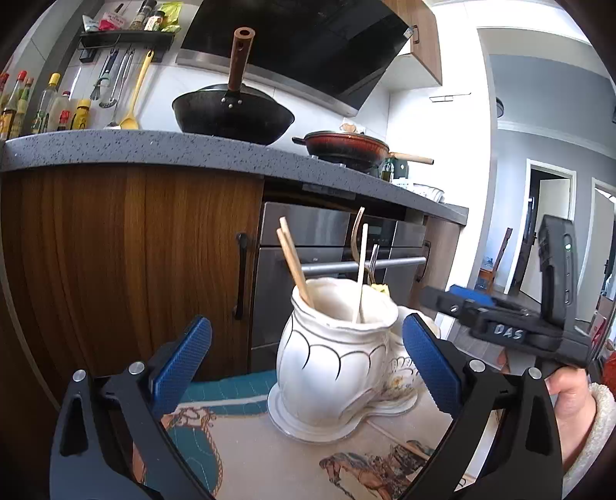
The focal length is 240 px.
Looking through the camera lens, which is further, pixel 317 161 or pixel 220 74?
pixel 220 74

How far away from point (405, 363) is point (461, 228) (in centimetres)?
105.9

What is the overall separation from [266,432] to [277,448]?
2.2 cm

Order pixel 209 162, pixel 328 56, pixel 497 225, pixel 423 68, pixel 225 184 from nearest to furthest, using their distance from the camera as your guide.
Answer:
pixel 209 162 → pixel 225 184 → pixel 328 56 → pixel 423 68 → pixel 497 225

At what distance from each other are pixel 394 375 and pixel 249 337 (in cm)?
31.7

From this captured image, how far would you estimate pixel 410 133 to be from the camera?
1.16m

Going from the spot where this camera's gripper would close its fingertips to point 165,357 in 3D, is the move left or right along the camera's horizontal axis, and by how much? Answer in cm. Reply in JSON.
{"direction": "left", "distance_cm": 5.3}

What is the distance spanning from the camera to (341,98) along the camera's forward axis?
950 mm

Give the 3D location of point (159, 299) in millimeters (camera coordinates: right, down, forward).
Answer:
(-223, 72, 311)

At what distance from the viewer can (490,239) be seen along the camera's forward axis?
2658 mm

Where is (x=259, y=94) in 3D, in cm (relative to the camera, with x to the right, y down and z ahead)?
(-11.1, -38.8, 47.8)

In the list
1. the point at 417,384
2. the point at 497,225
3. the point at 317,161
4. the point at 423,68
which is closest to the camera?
the point at 417,384

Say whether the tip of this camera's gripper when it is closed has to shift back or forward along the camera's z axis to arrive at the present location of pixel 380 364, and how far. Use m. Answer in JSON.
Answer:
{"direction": "forward", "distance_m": 0.030}

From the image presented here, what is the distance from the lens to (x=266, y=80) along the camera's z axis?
2.529 ft

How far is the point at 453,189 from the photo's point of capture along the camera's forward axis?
991mm

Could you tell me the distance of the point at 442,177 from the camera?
1.03 meters

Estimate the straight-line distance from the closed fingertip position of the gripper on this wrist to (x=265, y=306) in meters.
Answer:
0.32

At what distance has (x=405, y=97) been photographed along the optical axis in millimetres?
1143

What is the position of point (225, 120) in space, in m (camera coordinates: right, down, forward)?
(-0.185, -0.309, 0.472)

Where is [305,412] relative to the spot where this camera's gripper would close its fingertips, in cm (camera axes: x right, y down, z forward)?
(0.1, 9.8, 3.5)

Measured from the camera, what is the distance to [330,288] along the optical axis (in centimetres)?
21.1

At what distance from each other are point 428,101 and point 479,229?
0.78 meters

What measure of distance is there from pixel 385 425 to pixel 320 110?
3.902 feet

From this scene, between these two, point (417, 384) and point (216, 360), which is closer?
point (417, 384)

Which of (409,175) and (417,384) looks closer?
(417,384)

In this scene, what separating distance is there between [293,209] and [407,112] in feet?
4.09

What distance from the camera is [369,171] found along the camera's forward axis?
0.83 meters
